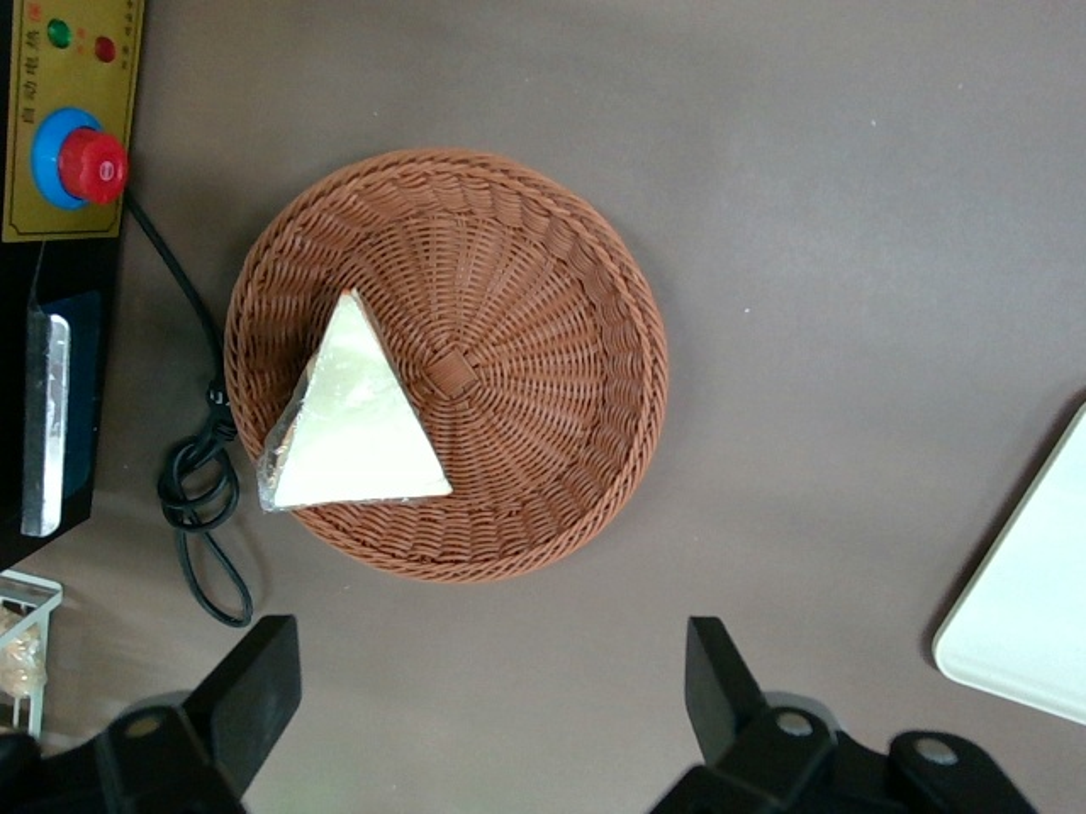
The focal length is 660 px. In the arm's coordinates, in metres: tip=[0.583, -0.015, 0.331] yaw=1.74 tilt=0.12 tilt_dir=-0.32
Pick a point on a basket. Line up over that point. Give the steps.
Basket: pixel (545, 346)
Where the gripper would land: (552, 371)
Offset right in the picture ≈ -0.005 m
Offset up in the picture ≈ 0.017 m
Picture right, in the arm's axes = (cos(yaw), sin(yaw)) = (cos(1.74), sin(1.74)) = (-0.168, 0.986)
Picture up, in the arm's axes = (-sin(yaw), cos(yaw)) = (-0.986, -0.168)
Move = offset right × picture right + offset up × picture up = -0.005 × (-0.168, 0.986) + 0.017 × (-0.986, -0.168) = (-0.016, -0.008) m
Goal = tip + move = (0.583, -0.015) + (-0.016, -0.008) = (0.567, -0.023) m
Distance to move = √((-0.016)² + (-0.008)²) = 0.018 m
Already lined up (within 0.02 m)? 0.018 < 0.02, so yes
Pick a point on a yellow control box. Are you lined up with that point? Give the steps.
Yellow control box: pixel (68, 111)
Where the gripper would land: (552, 371)
Offset right in the picture ≈ -0.277 m
Offset up in the picture ≈ 0.164 m
Picture right, in the arm's axes = (cos(yaw), sin(yaw)) = (cos(1.74), sin(1.74)) = (-0.168, 0.986)
Picture up, in the arm's axes = (-sin(yaw), cos(yaw)) = (-0.986, -0.168)
Move = offset right × picture right + offset up × picture up = -0.277 × (-0.168, 0.986) + 0.164 × (-0.986, -0.168) = (-0.115, -0.301) m
Goal = tip + move = (0.583, -0.015) + (-0.115, -0.301) = (0.468, -0.316) m
Distance to move = √((-0.115)² + (-0.301)²) = 0.322 m
Lined up (within 0.02 m)? 0.322 ≥ 0.02, so no
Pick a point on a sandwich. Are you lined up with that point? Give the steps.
Sandwich: pixel (353, 421)
Where the gripper would land: (552, 371)
Offset right in the picture ≈ -0.123 m
Offset up in the picture ≈ -0.021 m
Picture right, in the arm's axes = (cos(yaw), sin(yaw)) = (cos(1.74), sin(1.74)) = (-0.168, 0.986)
Picture up, in the arm's axes = (-sin(yaw), cos(yaw)) = (-0.986, -0.168)
Move = offset right × picture right + offset up × picture up = -0.123 × (-0.168, 0.986) + (-0.021) × (-0.986, -0.168) = (0.041, -0.118) m
Goal = tip + move = (0.583, -0.015) + (0.041, -0.118) = (0.624, -0.133) m
Distance to move = √(0.041² + (-0.118)²) = 0.125 m
Lined up (within 0.02 m)? 0.125 ≥ 0.02, so no
